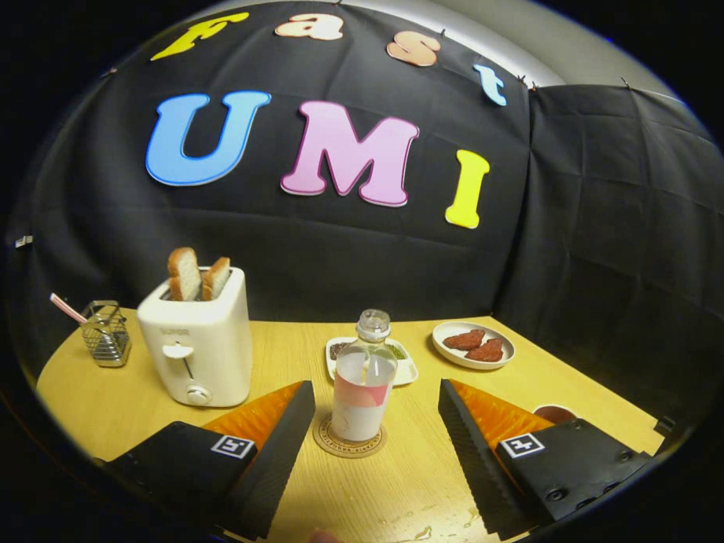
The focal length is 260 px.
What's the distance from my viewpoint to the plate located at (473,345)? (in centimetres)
I'd say 49.9cm.
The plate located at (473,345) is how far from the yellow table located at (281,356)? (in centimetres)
My estimate is 39.2cm.
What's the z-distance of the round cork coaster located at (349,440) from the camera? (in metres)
It's roughly 0.236m from the lens.
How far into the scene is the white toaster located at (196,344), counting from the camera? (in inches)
Estimated at 8.5in.
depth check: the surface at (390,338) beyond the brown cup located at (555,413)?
Yes.
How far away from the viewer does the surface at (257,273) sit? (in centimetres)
Estimated at 59.1cm.
